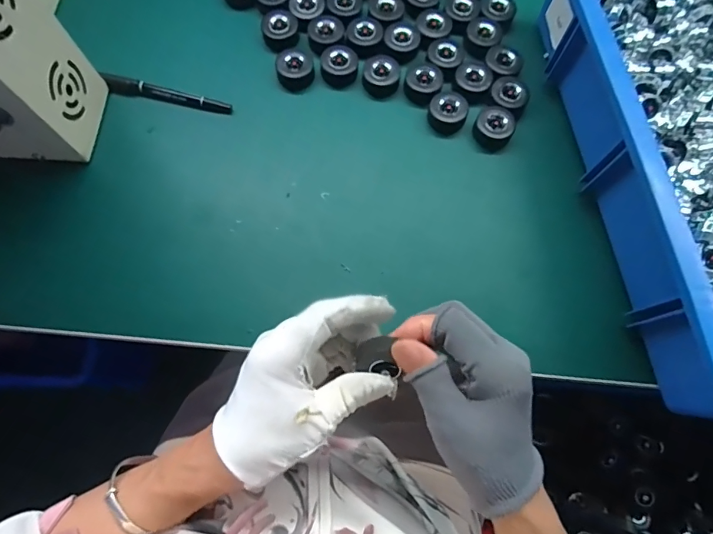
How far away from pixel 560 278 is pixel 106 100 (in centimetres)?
46.5

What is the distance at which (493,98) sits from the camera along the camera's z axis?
42.4cm

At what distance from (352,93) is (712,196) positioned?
0.326 m

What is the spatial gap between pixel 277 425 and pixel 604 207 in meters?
0.333

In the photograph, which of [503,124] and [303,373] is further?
[503,124]

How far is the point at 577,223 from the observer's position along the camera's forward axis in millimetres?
401

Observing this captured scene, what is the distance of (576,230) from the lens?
1.313 ft

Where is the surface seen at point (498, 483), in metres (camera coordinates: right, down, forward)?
(0.086, 0.131, 0.262)

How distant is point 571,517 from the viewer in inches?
20.08

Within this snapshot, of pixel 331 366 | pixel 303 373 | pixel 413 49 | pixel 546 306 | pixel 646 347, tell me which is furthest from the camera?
pixel 413 49

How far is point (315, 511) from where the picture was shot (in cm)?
32.3

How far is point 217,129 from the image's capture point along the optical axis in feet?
1.403

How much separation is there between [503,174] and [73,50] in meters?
0.403

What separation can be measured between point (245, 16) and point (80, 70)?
17.5 centimetres

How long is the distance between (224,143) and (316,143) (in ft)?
0.296

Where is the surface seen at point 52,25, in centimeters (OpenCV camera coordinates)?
(-24.6, -19.6, 35.2)

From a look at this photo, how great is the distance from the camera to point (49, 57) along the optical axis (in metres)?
0.345

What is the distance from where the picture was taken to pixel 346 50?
1.418ft

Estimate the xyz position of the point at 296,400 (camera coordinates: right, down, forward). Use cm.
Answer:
(-3.7, 8.3, 26.9)

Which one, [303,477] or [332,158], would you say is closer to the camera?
[303,477]

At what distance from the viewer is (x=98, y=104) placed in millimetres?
411

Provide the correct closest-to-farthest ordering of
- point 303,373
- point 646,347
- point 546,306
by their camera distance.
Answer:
point 303,373
point 646,347
point 546,306

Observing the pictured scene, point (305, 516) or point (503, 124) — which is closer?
point (305, 516)
